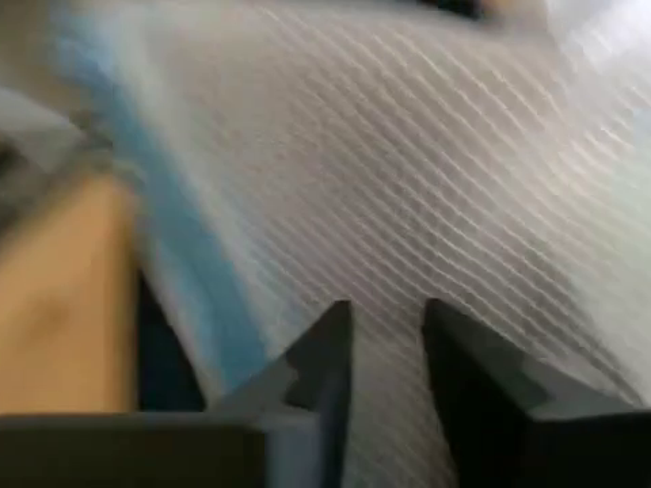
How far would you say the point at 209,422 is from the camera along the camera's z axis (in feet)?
0.116

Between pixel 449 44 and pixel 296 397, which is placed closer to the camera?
pixel 296 397

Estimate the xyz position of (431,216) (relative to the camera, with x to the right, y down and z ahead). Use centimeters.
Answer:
(2.6, -0.7, 10.4)

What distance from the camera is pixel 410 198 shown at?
10.5 centimetres

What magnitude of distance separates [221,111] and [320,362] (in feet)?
0.228

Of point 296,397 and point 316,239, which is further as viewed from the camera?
point 316,239

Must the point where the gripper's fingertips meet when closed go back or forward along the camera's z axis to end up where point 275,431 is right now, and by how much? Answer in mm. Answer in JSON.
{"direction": "back", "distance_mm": 71}

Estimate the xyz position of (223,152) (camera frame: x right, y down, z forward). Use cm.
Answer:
(-2.5, -2.3, 11.1)

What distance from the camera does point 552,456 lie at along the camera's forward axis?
5.0cm

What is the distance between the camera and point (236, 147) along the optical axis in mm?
111

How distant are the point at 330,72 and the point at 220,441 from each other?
91mm

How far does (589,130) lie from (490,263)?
4.1cm

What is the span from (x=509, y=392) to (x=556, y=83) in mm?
79

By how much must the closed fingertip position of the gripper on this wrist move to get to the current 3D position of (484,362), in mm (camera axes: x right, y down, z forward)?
(9, 0, -38)

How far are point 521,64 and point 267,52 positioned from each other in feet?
0.201

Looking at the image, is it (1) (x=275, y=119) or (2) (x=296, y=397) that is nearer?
(2) (x=296, y=397)

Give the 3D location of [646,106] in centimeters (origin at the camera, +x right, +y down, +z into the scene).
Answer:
(7.9, -3.4, 10.3)

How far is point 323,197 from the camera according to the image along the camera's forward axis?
0.108 m

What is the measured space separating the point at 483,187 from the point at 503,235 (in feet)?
0.041

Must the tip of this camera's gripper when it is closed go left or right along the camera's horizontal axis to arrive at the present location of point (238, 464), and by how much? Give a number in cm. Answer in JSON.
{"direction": "left", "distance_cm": 2.4}

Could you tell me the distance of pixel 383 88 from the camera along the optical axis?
0.344ft

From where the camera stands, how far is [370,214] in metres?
0.106

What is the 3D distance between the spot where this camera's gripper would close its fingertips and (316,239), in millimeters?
28

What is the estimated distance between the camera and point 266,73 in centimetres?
10.8

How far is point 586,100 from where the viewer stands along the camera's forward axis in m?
0.103
